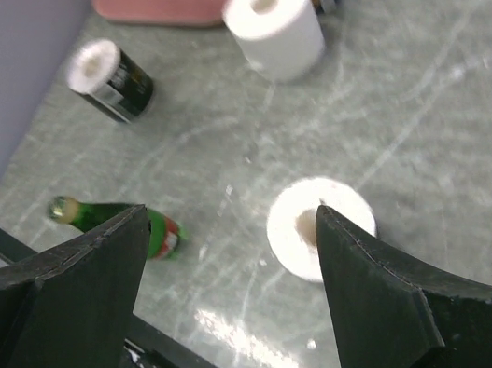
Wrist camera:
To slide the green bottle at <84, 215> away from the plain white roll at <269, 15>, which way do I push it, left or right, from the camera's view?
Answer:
left
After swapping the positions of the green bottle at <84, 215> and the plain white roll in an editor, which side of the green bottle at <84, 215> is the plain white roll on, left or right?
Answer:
left
